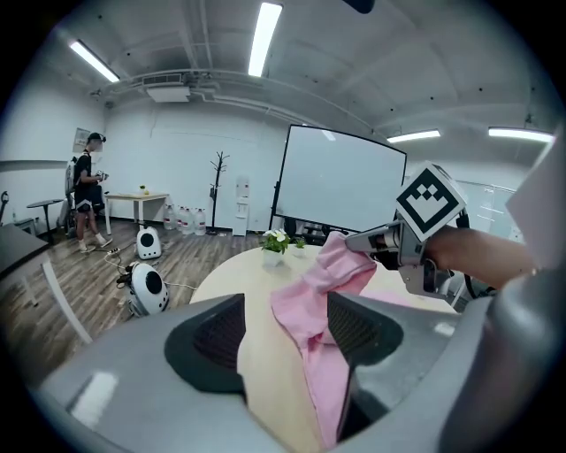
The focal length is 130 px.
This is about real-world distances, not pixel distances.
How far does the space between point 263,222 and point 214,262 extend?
5.204ft

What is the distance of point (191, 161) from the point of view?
2.329m

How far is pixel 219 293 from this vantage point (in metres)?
0.316

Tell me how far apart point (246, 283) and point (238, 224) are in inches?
103.11

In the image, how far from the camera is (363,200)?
1125 millimetres

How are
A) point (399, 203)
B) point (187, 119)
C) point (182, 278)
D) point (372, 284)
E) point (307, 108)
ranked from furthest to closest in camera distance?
1. point (307, 108)
2. point (187, 119)
3. point (182, 278)
4. point (372, 284)
5. point (399, 203)

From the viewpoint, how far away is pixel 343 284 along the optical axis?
0.217 m

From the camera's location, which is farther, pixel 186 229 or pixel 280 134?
pixel 280 134

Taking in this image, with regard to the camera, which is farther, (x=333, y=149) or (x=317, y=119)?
(x=317, y=119)

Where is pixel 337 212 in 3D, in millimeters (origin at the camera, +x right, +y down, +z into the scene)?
(486, -151, 1190)

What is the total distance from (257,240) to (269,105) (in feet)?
9.103

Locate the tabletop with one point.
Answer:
(262, 380)

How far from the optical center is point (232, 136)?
2.466 metres

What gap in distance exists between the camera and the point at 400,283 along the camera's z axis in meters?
0.496

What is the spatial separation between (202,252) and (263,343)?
2059mm

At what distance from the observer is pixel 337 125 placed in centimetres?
288.6

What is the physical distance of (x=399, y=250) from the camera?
13.8cm

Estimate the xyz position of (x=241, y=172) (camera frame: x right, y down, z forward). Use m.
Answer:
(-0.935, -1.237, 2.698)
